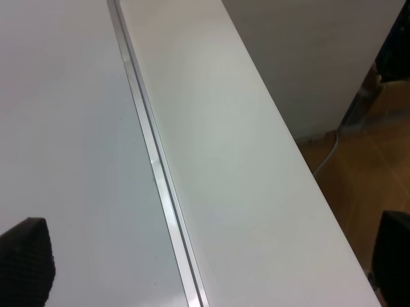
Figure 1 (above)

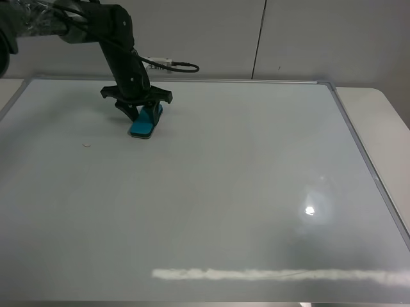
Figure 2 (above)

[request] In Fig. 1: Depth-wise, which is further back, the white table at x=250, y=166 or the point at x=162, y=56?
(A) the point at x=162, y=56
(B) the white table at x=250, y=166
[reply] (A)
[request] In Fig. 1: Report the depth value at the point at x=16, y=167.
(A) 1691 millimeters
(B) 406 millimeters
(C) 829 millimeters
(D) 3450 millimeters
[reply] (B)
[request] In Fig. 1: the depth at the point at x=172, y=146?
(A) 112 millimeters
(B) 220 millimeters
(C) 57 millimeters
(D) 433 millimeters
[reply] (D)
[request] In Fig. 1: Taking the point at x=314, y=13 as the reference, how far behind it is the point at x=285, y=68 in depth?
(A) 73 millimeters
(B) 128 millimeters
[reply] (B)
